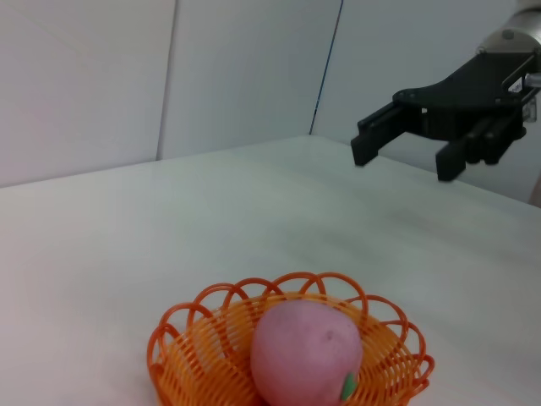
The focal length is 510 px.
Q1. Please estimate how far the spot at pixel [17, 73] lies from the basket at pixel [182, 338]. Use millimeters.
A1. About 301 mm

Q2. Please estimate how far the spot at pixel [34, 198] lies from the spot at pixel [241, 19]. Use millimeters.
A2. About 335 mm

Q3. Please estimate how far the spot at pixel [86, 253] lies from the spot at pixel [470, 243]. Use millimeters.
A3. About 403 mm

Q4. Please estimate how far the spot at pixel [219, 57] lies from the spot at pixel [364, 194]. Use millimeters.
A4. About 250 mm

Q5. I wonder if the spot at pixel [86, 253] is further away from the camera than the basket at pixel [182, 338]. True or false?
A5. True

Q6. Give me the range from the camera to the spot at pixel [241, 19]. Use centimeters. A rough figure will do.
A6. About 64 cm

